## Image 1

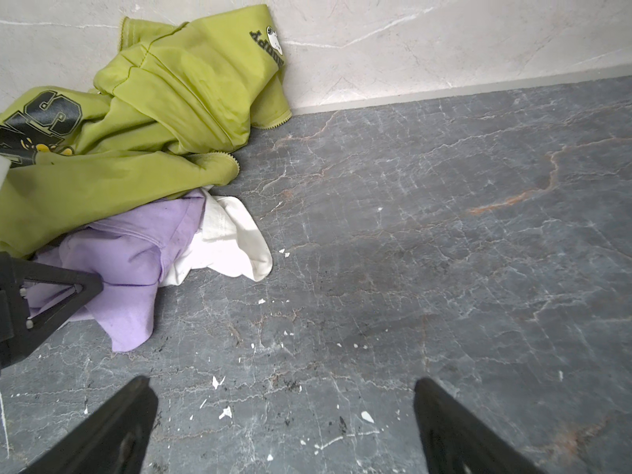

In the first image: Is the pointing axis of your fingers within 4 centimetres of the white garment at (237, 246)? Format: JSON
{"answer": false}
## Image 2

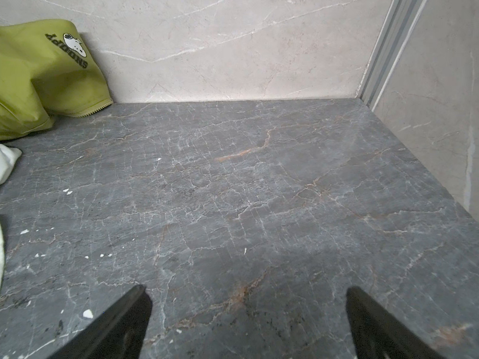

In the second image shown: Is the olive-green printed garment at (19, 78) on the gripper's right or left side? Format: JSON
{"answer": "left"}
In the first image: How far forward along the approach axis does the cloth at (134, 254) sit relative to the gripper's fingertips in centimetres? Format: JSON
{"answer_cm": 15.6}
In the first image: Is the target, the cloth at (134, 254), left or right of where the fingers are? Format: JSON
{"answer": "left"}
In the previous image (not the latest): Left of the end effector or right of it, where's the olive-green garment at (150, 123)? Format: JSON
{"answer": "left"}
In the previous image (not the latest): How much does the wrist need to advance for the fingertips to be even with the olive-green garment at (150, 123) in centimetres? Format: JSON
{"answer_cm": 23.2}
